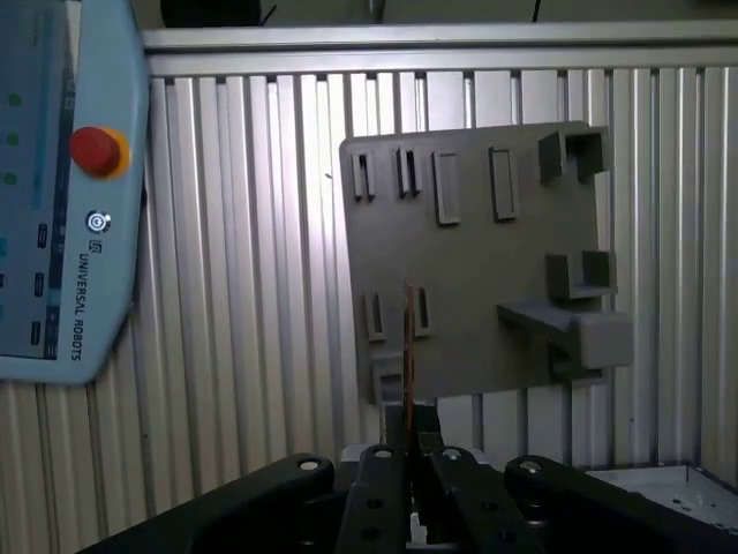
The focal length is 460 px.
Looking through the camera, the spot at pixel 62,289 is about 0.329m away.
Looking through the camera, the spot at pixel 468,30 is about 0.365m away.
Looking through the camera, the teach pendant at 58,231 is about 0.330m away.
